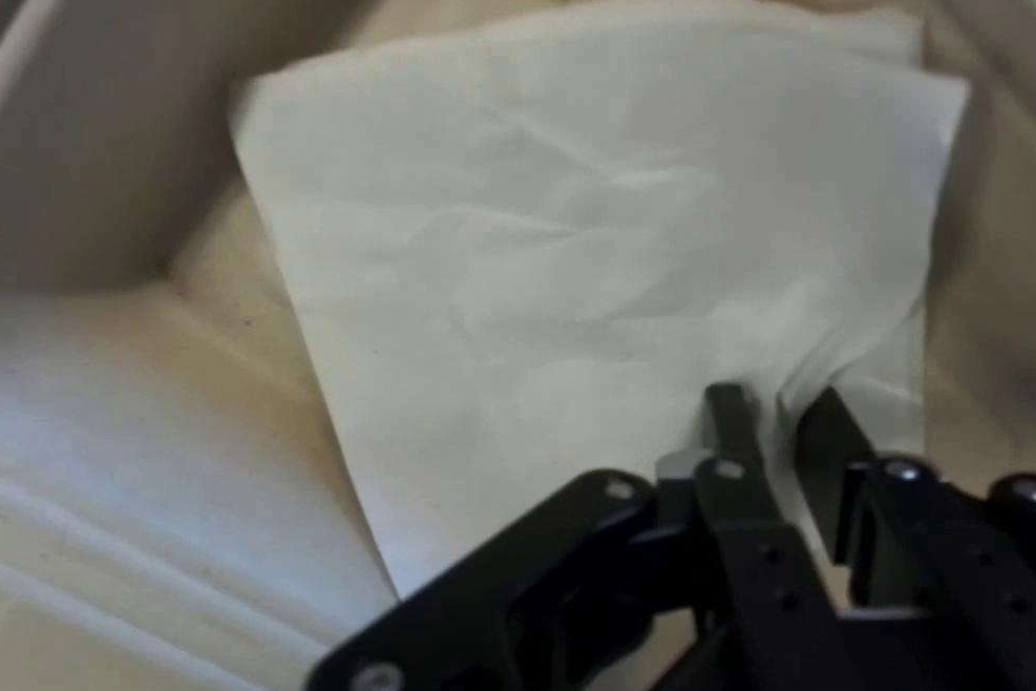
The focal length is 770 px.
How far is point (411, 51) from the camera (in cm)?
13.8
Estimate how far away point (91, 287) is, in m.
0.147
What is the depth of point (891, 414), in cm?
16.8
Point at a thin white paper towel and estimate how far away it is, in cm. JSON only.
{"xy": [595, 196], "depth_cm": 15.0}
